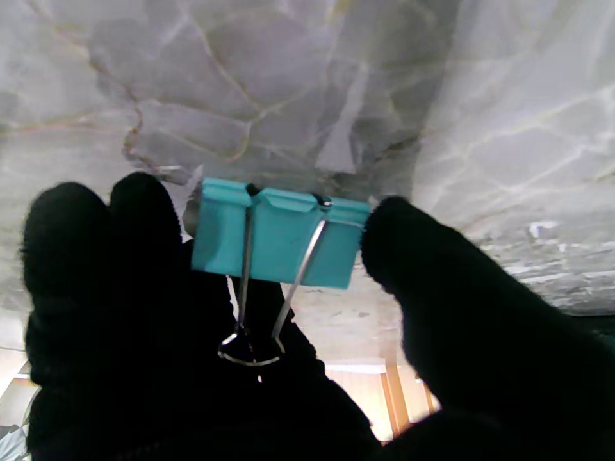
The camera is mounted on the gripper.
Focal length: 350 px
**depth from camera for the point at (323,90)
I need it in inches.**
2.8 inches.

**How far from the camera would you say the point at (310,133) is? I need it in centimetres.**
8.2 centimetres.

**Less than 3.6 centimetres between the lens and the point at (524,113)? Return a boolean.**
False

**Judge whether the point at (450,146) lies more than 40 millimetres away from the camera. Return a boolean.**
True

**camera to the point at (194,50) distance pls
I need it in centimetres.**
6.1 centimetres.

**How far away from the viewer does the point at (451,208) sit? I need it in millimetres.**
116 millimetres.

